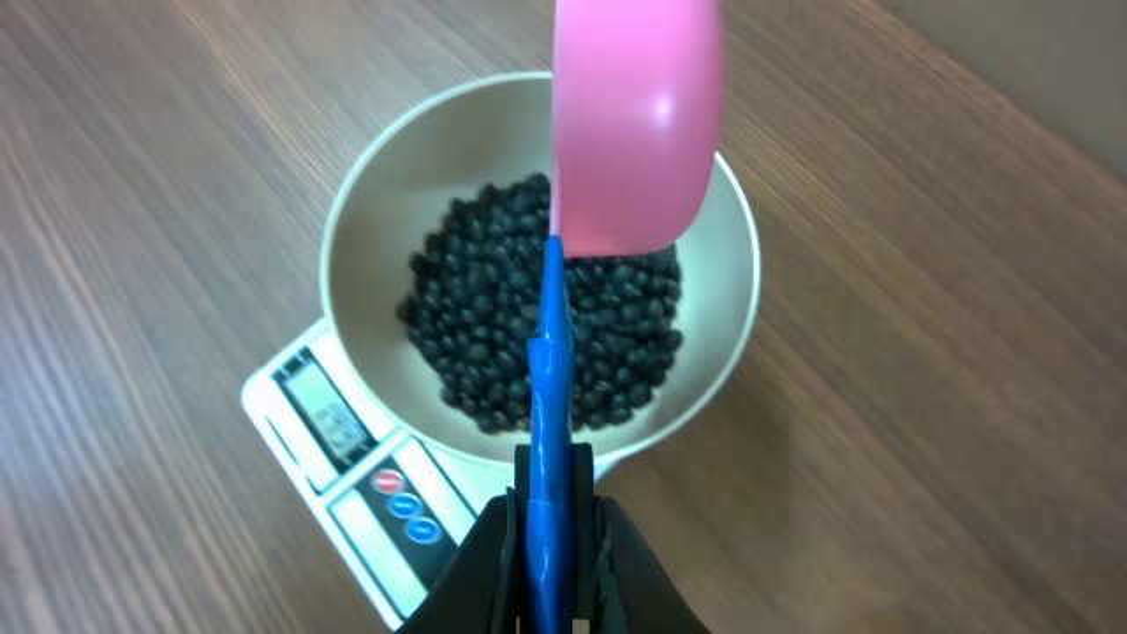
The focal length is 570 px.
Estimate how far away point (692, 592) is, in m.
0.271
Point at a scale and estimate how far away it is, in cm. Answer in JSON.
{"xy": [397, 495], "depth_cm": 26.9}
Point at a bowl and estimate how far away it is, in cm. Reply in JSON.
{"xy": [467, 141], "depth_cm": 26.5}
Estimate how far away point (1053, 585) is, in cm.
27.0
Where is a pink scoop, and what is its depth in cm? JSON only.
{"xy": [640, 46], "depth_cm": 10.3}
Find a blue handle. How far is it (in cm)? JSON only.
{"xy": [550, 529], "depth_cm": 7.9}
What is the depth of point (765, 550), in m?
0.277
